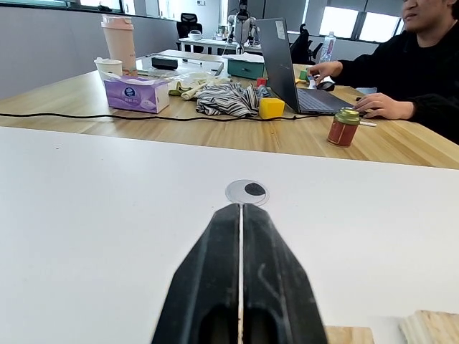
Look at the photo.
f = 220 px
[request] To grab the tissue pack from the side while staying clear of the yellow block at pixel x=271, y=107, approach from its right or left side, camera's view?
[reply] Left
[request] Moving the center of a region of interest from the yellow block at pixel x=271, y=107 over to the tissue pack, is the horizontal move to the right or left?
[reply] Left
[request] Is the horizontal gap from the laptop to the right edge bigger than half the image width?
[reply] No
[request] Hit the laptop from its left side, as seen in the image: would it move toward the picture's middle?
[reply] No
